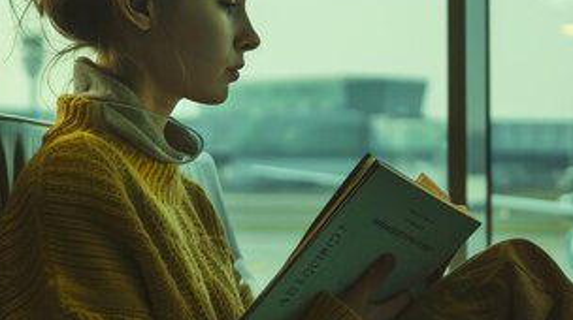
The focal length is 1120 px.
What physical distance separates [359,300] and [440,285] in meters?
0.12

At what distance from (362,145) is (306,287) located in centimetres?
1504

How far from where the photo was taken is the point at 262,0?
177 cm

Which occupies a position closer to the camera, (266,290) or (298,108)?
(266,290)

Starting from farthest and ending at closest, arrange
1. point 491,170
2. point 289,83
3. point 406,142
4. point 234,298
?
point 289,83 → point 406,142 → point 491,170 → point 234,298

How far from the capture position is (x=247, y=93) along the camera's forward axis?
17.7 meters

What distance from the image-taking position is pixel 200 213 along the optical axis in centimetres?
147

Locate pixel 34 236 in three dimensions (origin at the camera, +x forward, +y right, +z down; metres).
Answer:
(1.13, -0.25, 0.08)

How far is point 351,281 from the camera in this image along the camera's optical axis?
1196mm

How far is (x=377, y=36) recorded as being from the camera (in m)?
5.16

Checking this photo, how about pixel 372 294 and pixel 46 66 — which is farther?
pixel 46 66

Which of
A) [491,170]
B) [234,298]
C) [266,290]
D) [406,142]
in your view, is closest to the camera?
[266,290]

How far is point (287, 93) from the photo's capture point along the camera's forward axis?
16557 mm

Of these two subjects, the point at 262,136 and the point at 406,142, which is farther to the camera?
the point at 262,136

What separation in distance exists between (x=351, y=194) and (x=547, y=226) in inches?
722

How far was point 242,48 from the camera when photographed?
1368 mm

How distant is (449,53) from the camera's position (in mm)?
2464

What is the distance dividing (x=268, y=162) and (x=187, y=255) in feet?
53.0

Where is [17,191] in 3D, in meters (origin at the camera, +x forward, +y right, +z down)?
(1.17, -0.27, 0.03)

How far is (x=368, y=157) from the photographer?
1.12 metres

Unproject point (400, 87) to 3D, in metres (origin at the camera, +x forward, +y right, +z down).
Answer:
(3.71, 0.38, -0.24)

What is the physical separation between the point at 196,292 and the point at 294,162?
16.4 meters

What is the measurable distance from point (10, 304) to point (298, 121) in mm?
15440
